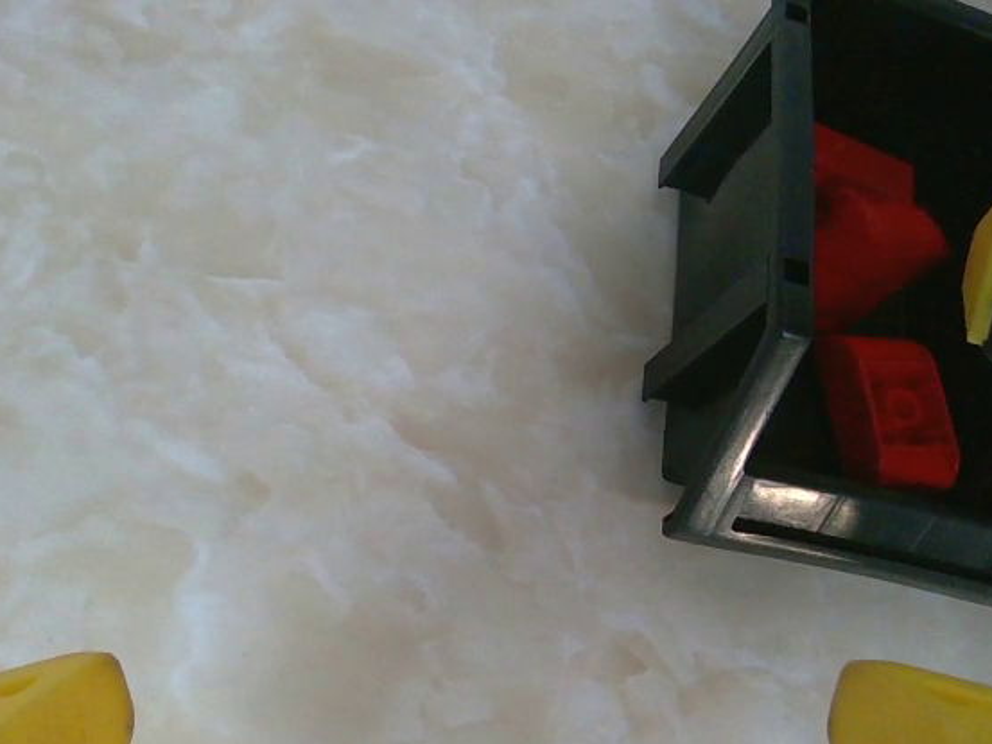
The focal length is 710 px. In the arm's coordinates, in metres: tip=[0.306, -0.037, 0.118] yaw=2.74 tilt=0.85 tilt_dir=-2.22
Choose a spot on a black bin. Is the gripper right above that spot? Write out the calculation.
Black bin: at (942, 85)
Where the gripper would land: (370, 698)
Offset right in the picture ≈ 0.175 m
Offset up in the picture ≈ 0.197 m
Picture right, in the arm's axes = (cos(yaw), sin(yaw)) = (cos(2.74), sin(2.74)) = (-0.920, 0.391)
Picture up, in the arm's axes = (-sin(yaw), cos(yaw)) = (-0.391, -0.920)
Move = offset right * picture right + offset up * picture up = 0.175 * (-0.920, 0.391) + 0.197 * (-0.391, -0.920) = (-0.238, -0.113) m
New position = tip + move = (0.306, -0.037) + (-0.238, -0.113) = (0.068, -0.150) m
Distance to move = sqrt((-0.238)^2 + (-0.113)^2) = 0.263 m
Lined up (within 0.02 m)? 0.263 >= 0.02, so no
